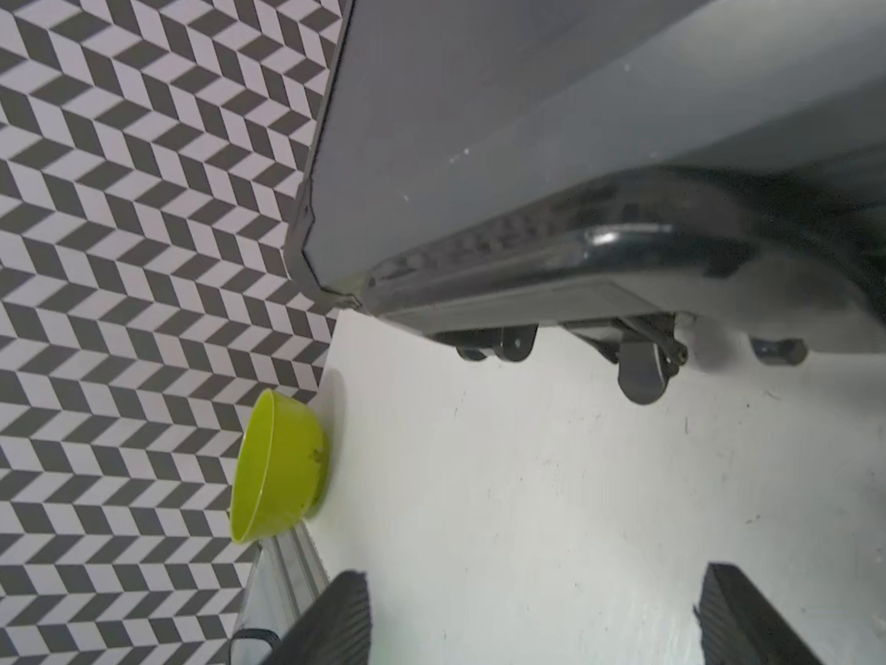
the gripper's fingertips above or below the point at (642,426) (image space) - below
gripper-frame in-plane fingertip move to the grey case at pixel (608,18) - 1 cm right, 9 cm up
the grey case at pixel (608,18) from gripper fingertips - 9 cm
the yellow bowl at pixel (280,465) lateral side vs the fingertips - left
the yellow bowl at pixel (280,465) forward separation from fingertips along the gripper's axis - 23 cm
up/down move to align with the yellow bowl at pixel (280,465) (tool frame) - 19 cm down
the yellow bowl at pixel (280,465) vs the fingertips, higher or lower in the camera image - higher
